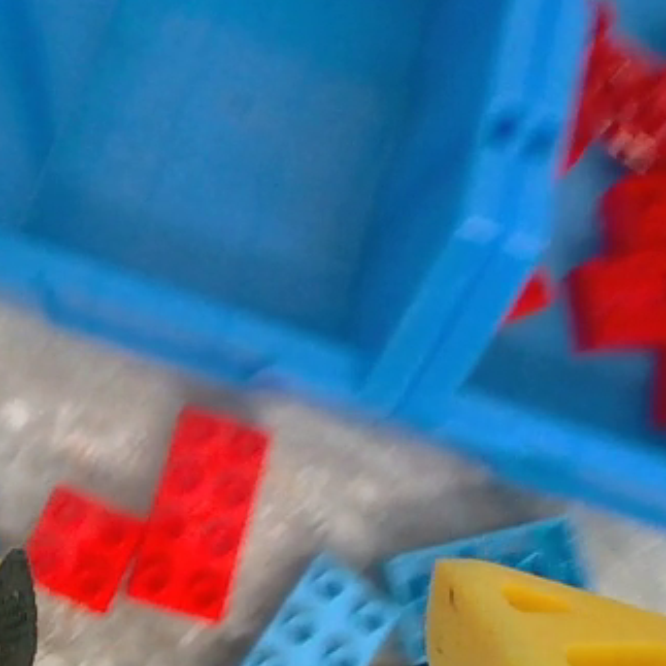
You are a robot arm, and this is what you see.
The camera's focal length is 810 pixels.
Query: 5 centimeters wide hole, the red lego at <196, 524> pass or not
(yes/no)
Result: Yes.
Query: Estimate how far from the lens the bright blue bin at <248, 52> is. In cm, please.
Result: 33.2 centimeters.
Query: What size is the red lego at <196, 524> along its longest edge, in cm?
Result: 6.2 centimeters.
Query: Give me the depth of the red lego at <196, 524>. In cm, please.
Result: 25.9 centimeters.
